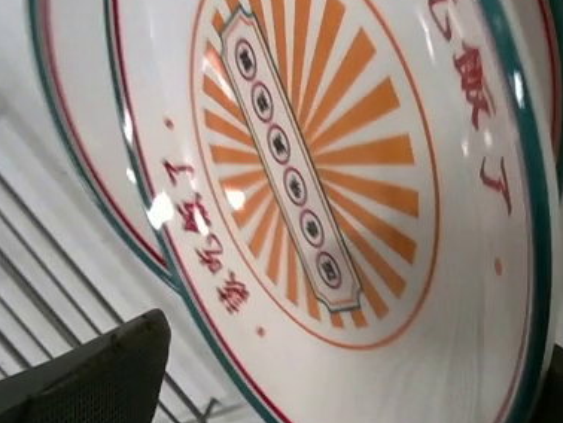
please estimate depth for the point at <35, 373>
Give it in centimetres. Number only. 10.3
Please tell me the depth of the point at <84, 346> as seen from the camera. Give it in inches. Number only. 4.6
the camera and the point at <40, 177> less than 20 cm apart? No
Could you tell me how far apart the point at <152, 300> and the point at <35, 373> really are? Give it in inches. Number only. 8.3
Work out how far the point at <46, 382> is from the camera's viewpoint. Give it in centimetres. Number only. 9.9
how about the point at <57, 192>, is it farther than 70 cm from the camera No
